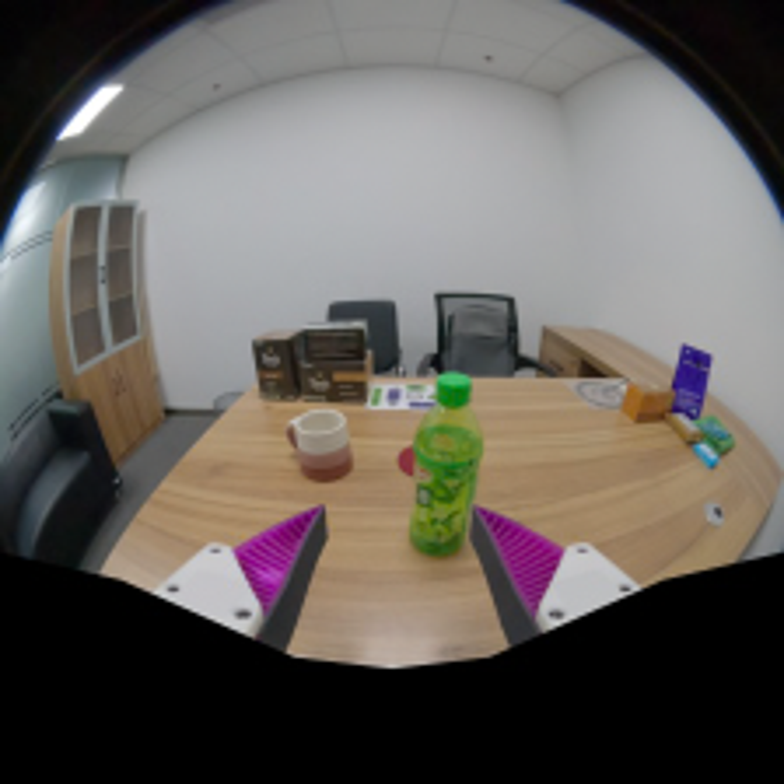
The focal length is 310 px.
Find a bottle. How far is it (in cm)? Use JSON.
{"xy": [446, 446], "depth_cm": 24.8}
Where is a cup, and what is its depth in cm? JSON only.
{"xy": [320, 435], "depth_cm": 40.0}
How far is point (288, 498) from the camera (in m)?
0.39
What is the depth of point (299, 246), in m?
1.59
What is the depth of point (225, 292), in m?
1.68
